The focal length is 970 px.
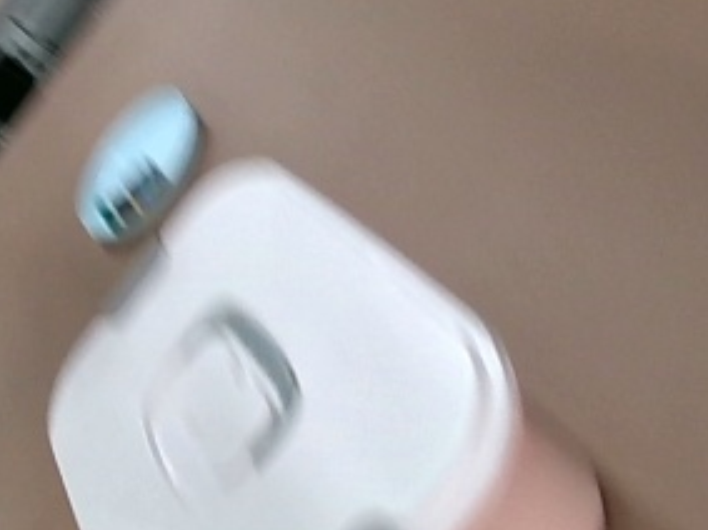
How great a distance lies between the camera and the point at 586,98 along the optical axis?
69.3cm

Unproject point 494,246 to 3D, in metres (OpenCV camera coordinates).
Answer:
(0.093, -0.013, 0.680)

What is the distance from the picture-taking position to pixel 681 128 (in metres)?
0.626

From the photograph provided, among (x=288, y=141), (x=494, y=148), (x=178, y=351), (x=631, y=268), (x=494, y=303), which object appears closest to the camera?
(x=178, y=351)

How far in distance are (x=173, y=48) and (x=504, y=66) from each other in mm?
571

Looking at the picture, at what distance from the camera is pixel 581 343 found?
594 mm

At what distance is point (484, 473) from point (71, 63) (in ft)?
3.967

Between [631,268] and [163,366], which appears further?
[631,268]

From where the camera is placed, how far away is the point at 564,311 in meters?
0.613

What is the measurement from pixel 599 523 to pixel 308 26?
25.16 inches

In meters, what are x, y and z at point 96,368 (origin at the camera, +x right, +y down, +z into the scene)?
(-0.167, 0.067, 0.611)

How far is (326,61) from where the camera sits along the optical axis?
944mm

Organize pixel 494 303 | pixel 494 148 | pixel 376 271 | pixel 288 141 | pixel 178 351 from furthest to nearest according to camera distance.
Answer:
pixel 288 141, pixel 494 148, pixel 494 303, pixel 178 351, pixel 376 271

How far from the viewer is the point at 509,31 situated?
0.782 metres

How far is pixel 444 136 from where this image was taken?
30.38 inches

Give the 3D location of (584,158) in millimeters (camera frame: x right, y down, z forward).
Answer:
(149, -70, 666)

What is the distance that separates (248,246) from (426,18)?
1.258ft

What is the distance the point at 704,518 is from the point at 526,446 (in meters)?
0.108

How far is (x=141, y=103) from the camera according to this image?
3.901ft

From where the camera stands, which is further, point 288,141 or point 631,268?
point 288,141

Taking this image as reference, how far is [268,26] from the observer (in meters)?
1.058

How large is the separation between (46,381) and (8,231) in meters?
0.360

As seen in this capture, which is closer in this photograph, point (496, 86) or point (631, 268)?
point (631, 268)
